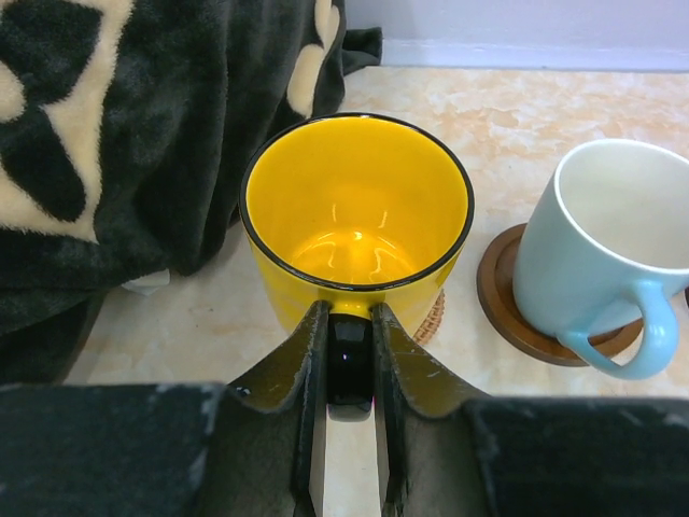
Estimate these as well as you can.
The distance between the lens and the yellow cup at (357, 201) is 20.5cm.
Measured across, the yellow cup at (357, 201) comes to 8.1cm.
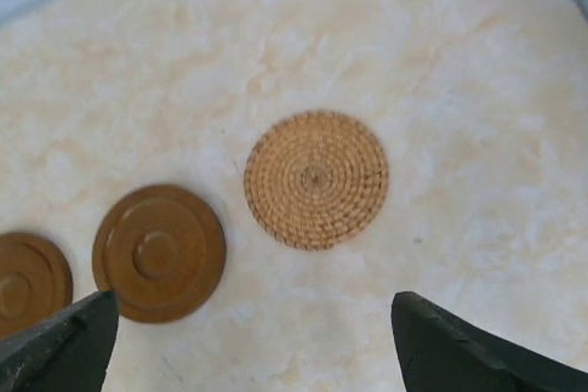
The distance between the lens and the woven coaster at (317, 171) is 35.6cm.
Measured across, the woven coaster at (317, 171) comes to 10.6cm.
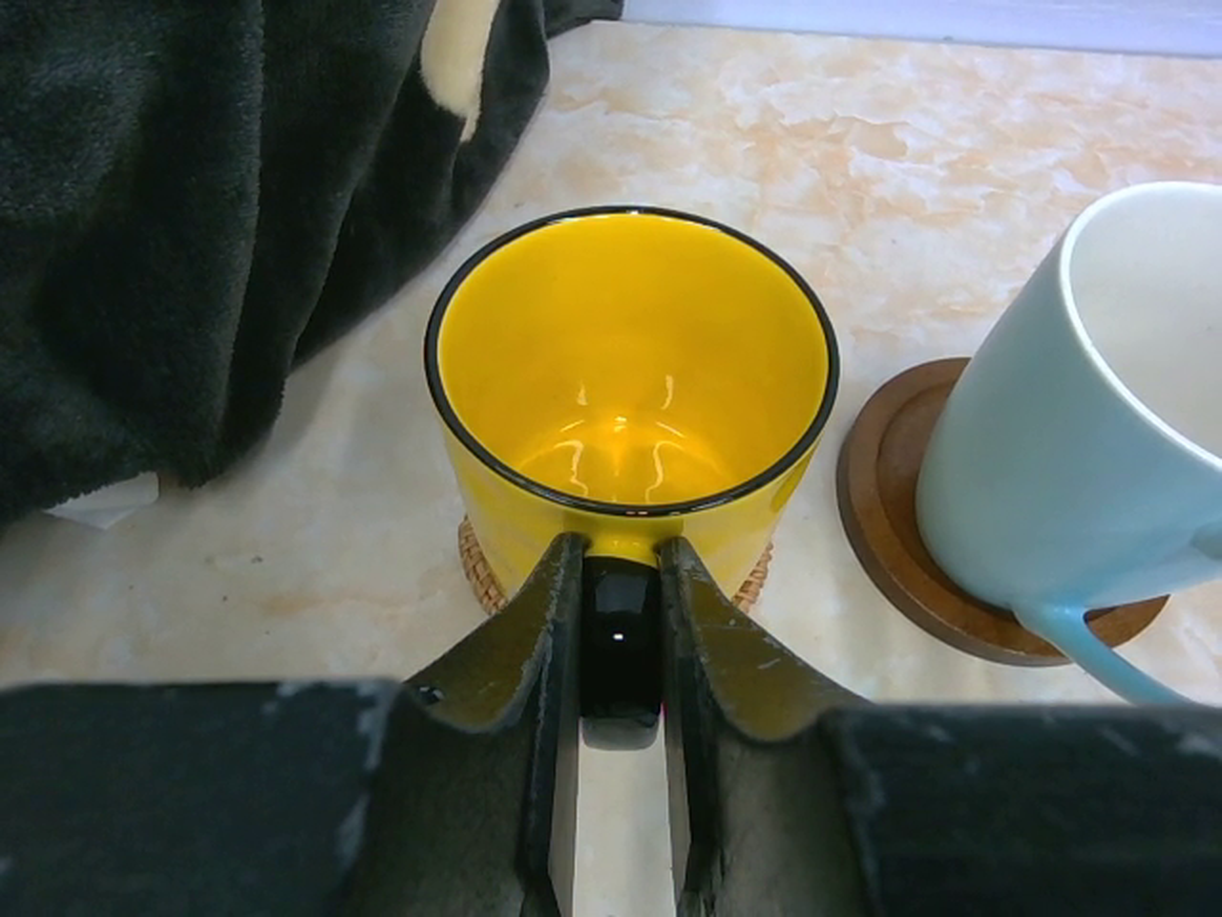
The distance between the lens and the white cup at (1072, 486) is 16.0cm.
